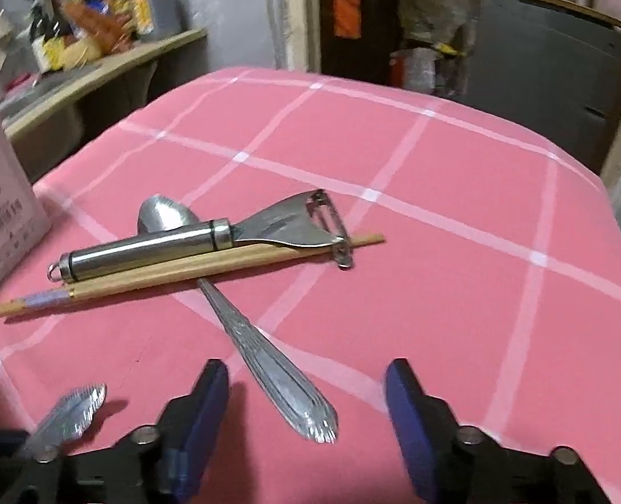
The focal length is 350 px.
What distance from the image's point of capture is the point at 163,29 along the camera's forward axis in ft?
2.047

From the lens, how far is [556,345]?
0.120 m

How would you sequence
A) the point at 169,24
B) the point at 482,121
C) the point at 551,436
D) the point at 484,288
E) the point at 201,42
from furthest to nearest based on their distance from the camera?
the point at 201,42, the point at 169,24, the point at 482,121, the point at 484,288, the point at 551,436

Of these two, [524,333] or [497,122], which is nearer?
[524,333]

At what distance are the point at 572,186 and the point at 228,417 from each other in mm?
246

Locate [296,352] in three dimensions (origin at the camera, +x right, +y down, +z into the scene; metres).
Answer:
(-0.005, 0.040, 0.136)

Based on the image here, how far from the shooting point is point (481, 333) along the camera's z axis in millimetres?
130

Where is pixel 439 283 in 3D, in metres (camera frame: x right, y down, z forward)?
(0.059, 0.014, 0.153)

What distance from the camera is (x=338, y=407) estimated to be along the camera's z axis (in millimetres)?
114

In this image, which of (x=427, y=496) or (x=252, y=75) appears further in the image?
(x=252, y=75)

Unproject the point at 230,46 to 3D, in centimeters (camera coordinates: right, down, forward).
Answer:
(-17.9, -47.9, 69.5)

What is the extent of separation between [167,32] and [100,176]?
0.598 m

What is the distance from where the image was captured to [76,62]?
59.8cm

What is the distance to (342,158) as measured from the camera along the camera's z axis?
0.226 metres

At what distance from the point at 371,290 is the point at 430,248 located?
0.133 ft

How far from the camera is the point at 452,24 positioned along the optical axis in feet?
4.563

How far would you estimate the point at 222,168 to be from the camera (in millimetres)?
238

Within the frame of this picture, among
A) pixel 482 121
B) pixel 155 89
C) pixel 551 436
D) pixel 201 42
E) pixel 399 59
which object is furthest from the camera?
pixel 399 59

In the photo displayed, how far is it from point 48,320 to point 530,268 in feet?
0.849

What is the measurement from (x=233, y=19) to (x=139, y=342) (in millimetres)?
756

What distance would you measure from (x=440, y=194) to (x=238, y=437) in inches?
6.53

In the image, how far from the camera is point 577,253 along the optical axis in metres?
0.153
